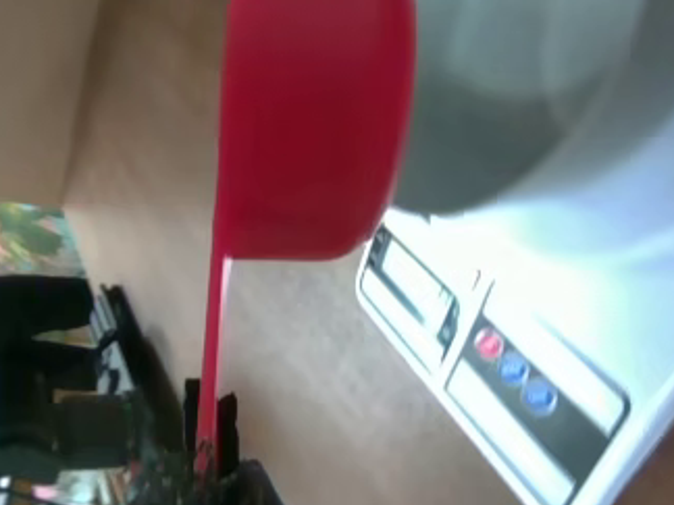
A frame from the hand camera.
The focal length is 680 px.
Of pixel <531, 86> and pixel <140, 32>, the camera is closer to pixel <531, 86>.
The 3D distance between pixel <136, 11> and pixel <317, 306> comes to 513 mm.
In the real scene, pixel <398, 435> and pixel <531, 86> are separated by 179 mm, point to point.
Between pixel <317, 306> and pixel <398, 435>, the one that comes first in depth is pixel <398, 435>.
The camera is separated from pixel <346, 312> by 378 mm.
From the viewpoint of this photo, pixel <321, 395> is 392 mm away.
The range from the camera to pixel <136, 11> is 747 mm.
